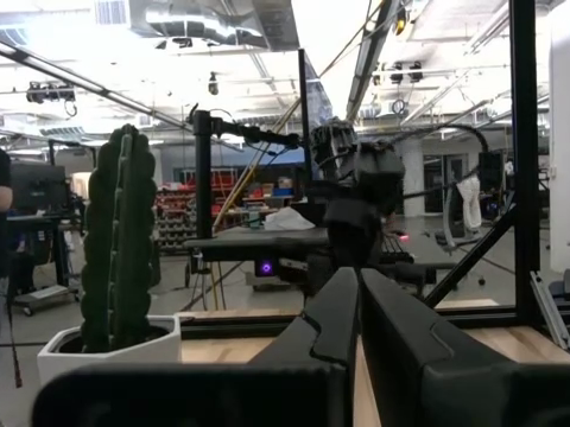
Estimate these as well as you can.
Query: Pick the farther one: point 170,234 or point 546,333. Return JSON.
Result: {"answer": "point 170,234"}
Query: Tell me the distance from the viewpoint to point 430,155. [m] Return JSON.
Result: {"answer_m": 4.48}
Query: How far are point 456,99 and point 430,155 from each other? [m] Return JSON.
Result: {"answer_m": 0.89}
